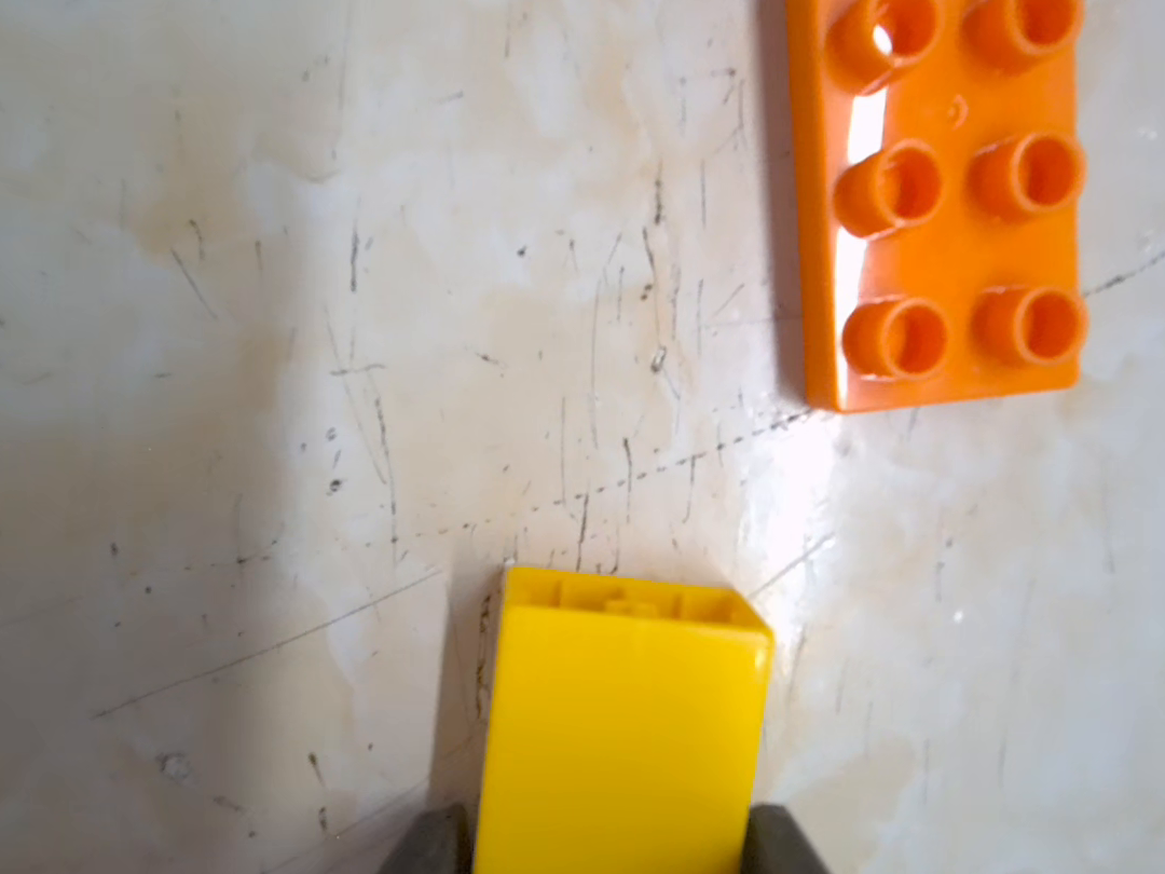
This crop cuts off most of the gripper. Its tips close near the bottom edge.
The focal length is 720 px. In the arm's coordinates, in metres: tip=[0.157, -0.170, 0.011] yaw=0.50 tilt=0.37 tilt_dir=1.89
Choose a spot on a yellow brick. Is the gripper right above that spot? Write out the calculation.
Yellow brick: pixel (618, 763)
Spot straight below the gripper: (590, 850)
Error right in the picture ~ 0.003 m
Error up in the picture ~ 0.018 m
Picture right, in the arm's axes = (cos(yaw), sin(yaw)) = (cos(0.50), sin(0.50)) = (0.878, 0.479)
Picture up, in the arm's axes = (-sin(yaw), cos(yaw)) = (-0.479, 0.878)
Move = error right * picture right + error up * picture up = 0.003 * (0.878, 0.479) + 0.018 * (-0.479, 0.878) = (-0.006, 0.017) m
Goal = tip + move = (0.157, -0.170) + (-0.006, 0.017) = (0.151, -0.153) m
Length of the move = sqrt((-0.006)**2 + 0.017**2) = 0.018 m
Lined up (within 0.02 m)? 0.018 < 0.02, so yes
